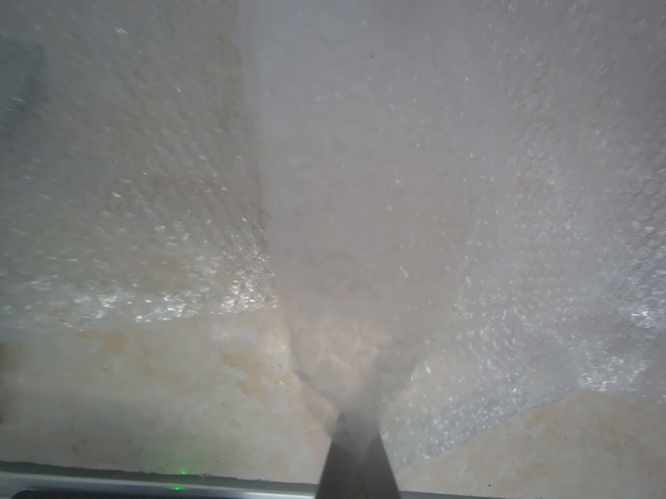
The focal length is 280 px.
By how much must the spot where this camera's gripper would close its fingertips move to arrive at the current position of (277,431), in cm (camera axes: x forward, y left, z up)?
(11.7, 4.5, -7.7)

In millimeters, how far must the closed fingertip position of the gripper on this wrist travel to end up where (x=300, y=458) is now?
161

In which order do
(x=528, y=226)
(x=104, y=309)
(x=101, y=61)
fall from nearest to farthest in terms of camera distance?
(x=101, y=61), (x=104, y=309), (x=528, y=226)

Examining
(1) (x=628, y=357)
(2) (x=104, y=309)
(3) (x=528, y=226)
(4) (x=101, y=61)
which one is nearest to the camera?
(4) (x=101, y=61)

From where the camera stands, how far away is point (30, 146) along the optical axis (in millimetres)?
163

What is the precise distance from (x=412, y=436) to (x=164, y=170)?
259mm

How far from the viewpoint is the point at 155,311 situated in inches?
7.31

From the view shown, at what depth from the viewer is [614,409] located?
24.9cm

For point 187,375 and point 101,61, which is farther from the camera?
point 187,375

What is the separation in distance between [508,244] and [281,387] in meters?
0.194

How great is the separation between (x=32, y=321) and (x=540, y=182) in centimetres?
34.9

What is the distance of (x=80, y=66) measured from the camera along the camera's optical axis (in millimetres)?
160

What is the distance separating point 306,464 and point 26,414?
0.192 metres

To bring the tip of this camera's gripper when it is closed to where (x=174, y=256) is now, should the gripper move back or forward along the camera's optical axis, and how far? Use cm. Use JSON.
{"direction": "forward", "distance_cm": 8.6}

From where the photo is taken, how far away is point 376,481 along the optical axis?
2.47 inches

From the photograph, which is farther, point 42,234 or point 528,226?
point 528,226

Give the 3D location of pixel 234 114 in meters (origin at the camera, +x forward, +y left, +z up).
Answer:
(0.172, 0.059, 0.076)

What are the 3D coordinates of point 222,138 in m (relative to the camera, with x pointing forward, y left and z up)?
(0.173, 0.067, 0.063)

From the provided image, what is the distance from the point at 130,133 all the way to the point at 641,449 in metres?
0.500

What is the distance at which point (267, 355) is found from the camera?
0.657 ft

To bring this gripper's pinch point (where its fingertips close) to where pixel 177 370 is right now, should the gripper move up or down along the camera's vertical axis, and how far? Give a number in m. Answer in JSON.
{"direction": "down", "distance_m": 0.026}

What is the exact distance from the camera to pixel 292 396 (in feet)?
0.683

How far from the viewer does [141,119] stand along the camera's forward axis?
16.7 centimetres

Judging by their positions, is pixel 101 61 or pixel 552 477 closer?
pixel 101 61

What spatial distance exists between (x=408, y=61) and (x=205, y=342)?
217 mm

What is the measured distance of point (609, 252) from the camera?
0.706ft

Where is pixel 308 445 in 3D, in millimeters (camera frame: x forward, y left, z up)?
(216, 19, -143)
